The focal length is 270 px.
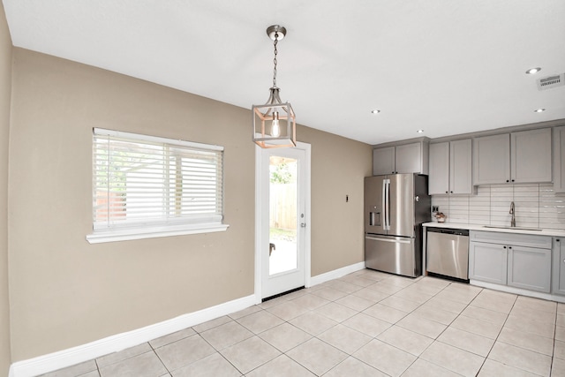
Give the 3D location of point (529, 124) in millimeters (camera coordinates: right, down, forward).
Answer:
(3592, -938, 3898)

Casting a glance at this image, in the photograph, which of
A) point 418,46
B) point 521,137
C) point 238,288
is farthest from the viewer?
point 521,137

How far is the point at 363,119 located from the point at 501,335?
289 cm

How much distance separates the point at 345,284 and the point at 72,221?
3.62m

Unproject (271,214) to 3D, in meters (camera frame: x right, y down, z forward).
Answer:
(-0.15, 0.36, 3.64)

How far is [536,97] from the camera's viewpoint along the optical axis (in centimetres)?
289

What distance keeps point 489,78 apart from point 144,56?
9.87 ft

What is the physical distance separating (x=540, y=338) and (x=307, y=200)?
2.92 meters

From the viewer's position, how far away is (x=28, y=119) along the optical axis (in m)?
2.03

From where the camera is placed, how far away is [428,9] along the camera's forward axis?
156 centimetres

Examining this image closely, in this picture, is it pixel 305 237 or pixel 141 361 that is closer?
pixel 141 361

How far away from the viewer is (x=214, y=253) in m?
3.02

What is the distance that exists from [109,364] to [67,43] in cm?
251

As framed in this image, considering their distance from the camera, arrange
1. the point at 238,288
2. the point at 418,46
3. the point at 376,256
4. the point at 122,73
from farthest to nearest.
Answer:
the point at 376,256, the point at 238,288, the point at 122,73, the point at 418,46

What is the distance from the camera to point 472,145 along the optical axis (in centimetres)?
449

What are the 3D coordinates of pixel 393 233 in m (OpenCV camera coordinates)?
(1.98, 0.81, 4.79)

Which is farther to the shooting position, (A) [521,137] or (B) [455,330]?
(A) [521,137]

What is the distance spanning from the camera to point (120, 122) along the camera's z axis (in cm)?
242

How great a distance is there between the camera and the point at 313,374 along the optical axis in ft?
6.93

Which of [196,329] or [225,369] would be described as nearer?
[225,369]

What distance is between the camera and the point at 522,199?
13.9 feet

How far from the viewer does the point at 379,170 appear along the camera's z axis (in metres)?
5.35

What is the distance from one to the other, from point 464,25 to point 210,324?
133 inches
